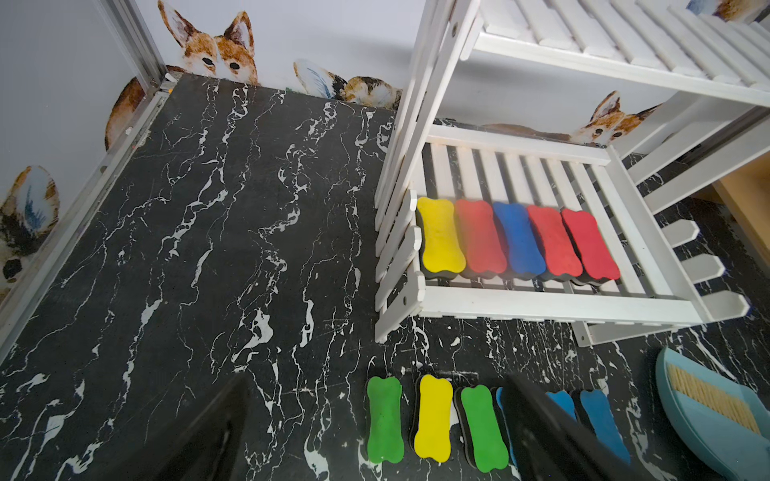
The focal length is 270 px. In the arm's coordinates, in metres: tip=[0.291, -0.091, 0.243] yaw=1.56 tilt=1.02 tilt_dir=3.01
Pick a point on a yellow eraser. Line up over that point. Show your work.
Yellow eraser: pixel (431, 438)
Spot straight below the gripper: (337, 399)
Gap right in the image ≈ 0.098 m
Gap up in the image ≈ -0.033 m
Image right, in the arm's axes = (cos(yaw), sin(yaw)) = (cos(1.56), sin(1.56)) = (0.011, 1.000)
Image up, in the arm's axes = (-sin(yaw), cos(yaw)) = (-1.000, 0.011)
Move = gap right × image right + gap up × image up = 0.098 × (0.011, 1.000) + (-0.033) × (-1.000, 0.011) = (0.034, 0.098) m
New position = tip + move = (0.291, -0.091) + (0.034, 0.098) = (0.325, 0.007) m
Length of the move = √(0.034² + 0.098²) = 0.104 m
Lined up before the move (within 0.02 m)? 0.104 ≥ 0.02, so no
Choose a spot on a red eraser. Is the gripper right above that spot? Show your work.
Red eraser: pixel (562, 263)
Spot straight below the gripper: (337, 399)
Gap right in the image ≈ 0.182 m
Gap up in the image ≈ 0.095 m
Image right, in the arm's axes = (cos(yaw), sin(yaw)) = (cos(1.56), sin(1.56)) = (0.011, 1.000)
Image up, in the arm's axes = (-sin(yaw), cos(yaw)) = (-1.000, 0.011)
Move = gap right × image right + gap up × image up = 0.182 × (0.011, 1.000) + 0.095 × (-1.000, 0.011) = (-0.093, 0.183) m
New position = tip + move = (0.291, -0.091) + (-0.093, 0.183) = (0.198, 0.092) m
Length of the move = √((-0.093)² + 0.183²) = 0.205 m
Lined up (within 0.02 m)? 0.205 ≥ 0.02, so no
